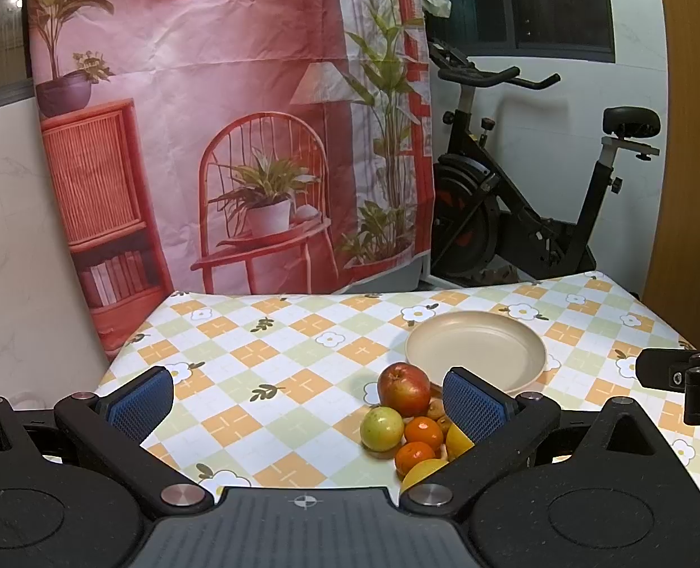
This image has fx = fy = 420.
[INFO] distance camera to the point at (x=393, y=59) (cm): 125
[INFO] the point at (x=538, y=31) depth from viewpoint (cm): 141
[INFO] real distance the point at (x=391, y=75) to the point at (x=192, y=255) (cm): 86
[INFO] dist the point at (x=150, y=218) to the point at (x=68, y=310) (cm): 47
[INFO] the point at (x=192, y=255) depth (from camera) (cm): 100
[INFO] farther from camera (the point at (x=150, y=218) vs the point at (x=391, y=75)): point at (x=391, y=75)
[INFO] distance from camera to the point at (x=68, y=310) (cm): 105
